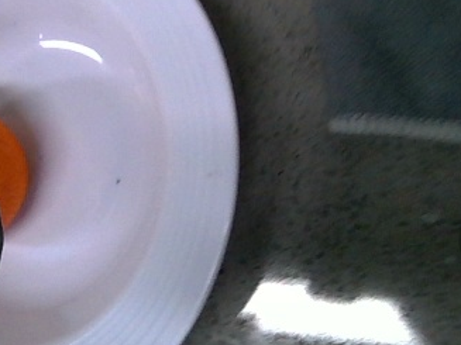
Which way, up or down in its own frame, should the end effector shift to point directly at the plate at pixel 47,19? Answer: down
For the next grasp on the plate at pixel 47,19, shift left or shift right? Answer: left
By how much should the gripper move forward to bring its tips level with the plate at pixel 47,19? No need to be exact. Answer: 0.17 m
